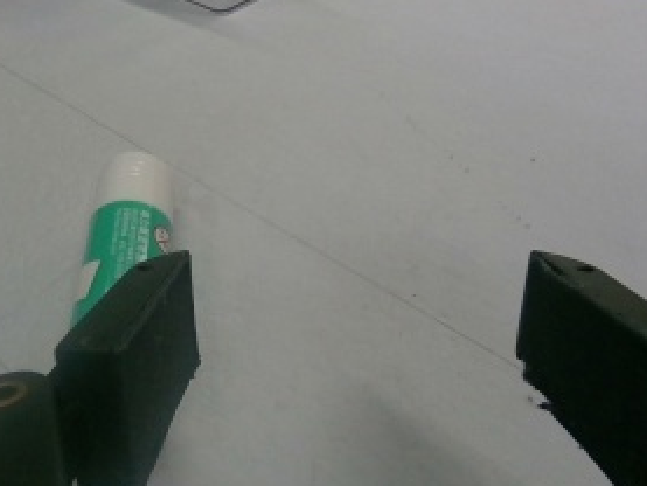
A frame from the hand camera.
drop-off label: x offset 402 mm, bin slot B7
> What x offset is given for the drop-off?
402 mm
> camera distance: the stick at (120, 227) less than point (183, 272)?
No
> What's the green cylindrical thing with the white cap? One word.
Tube
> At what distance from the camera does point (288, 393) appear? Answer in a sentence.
The camera is 14.3 cm from point (288, 393).
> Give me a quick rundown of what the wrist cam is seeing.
Two dark gripper fingers are open over a pale, nearly bare surface with a thin line running diagonally across it and a few dark specks. A green tube with a white cap lies at the left, partly hidden behind the left finger. A bit of a dark-edged object shows at the top edge.
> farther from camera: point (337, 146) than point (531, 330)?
Yes
